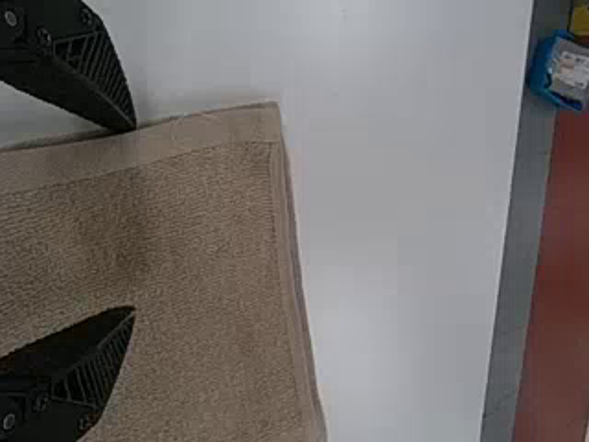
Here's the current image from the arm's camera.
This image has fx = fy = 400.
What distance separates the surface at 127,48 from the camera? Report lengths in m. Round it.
Its depth is about 0.18 m.
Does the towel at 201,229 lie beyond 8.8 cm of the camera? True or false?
True.
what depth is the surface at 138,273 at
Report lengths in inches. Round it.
Its depth is about 8 in.
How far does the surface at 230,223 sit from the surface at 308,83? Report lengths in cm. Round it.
Roughly 9 cm in a straight line.
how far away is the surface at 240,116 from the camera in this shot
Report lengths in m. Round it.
Maybe 0.21 m.
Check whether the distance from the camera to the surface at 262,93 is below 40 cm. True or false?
True.
